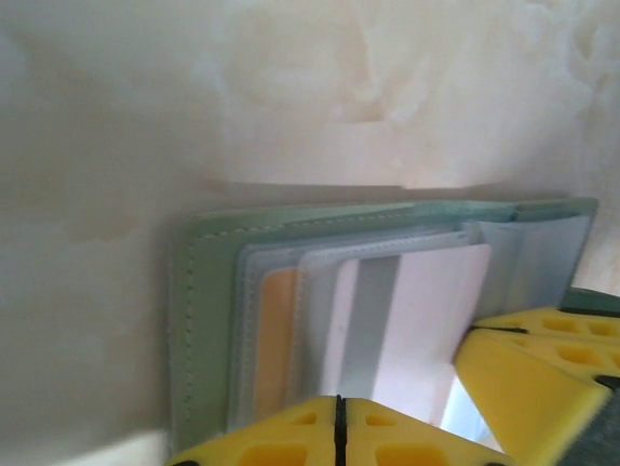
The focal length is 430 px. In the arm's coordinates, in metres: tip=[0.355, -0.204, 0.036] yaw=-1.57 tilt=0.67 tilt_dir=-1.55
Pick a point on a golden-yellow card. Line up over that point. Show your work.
Golden-yellow card: at (278, 324)
Going straight down, the gripper lands at: (315, 392)
Offset right in the picture ≈ -0.008 m
Offset up in the picture ≈ 0.021 m
Picture right, in the arm's axes = (cos(yaw), sin(yaw)) = (cos(-1.57), sin(-1.57)) = (0.001, -1.000)
Picture up, in the arm's axes = (-sin(yaw), cos(yaw)) = (1.000, 0.001)
Move = offset right · picture right + offset up · picture up = -0.008 · (0.001, -1.000) + 0.021 · (1.000, 0.001) = (0.021, 0.008) m
Target = tip + move = (0.355, -0.204) + (0.021, 0.008) = (0.376, -0.196) m
Distance to move = √(0.021² + 0.008²) = 0.022 m
Lined up to begin with (within 0.02 m)? 0.022 ≥ 0.02, so no
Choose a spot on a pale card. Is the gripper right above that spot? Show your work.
Pale card: at (432, 314)
Going straight down, the gripper lands at: (315, 392)
Offset right in the picture ≈ 0.038 m
Offset up in the picture ≈ 0.008 m
Picture right, in the arm's axes = (cos(yaw), sin(yaw)) = (cos(-1.57), sin(-1.57)) = (0.001, -1.000)
Picture up, in the arm's axes = (-sin(yaw), cos(yaw)) = (1.000, 0.001)
Move = offset right · picture right + offset up · picture up = 0.038 · (0.001, -1.000) + 0.008 · (1.000, 0.001) = (0.008, -0.038) m
Target = tip + move = (0.355, -0.204) + (0.008, -0.038) = (0.363, -0.242) m
Distance to move = √(0.008² + (-0.038)²) = 0.039 m
Lined up (within 0.02 m)? 0.039 ≥ 0.02, so no
